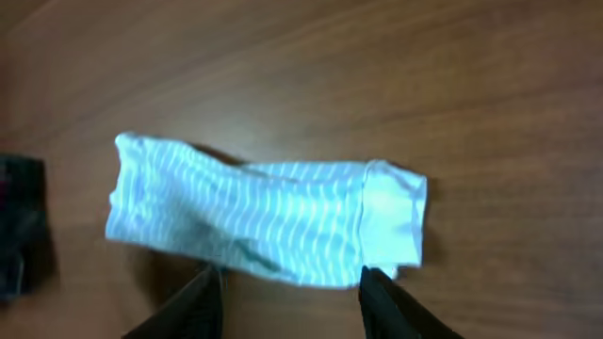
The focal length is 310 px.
The camera sees the surface at (214, 24) at a depth of 0.316 m.
From the viewpoint of this photo, the surface at (519, 27) is 0.190 m away.
The camera is separated from the surface at (138, 43) by 0.374 m.
The distance from the surface at (214, 24) to the surface at (545, 296) is 0.350 m.
Weighing the surface at (459, 266) against the surface at (403, 296) for camera distance, the nearer is the surface at (403, 296).
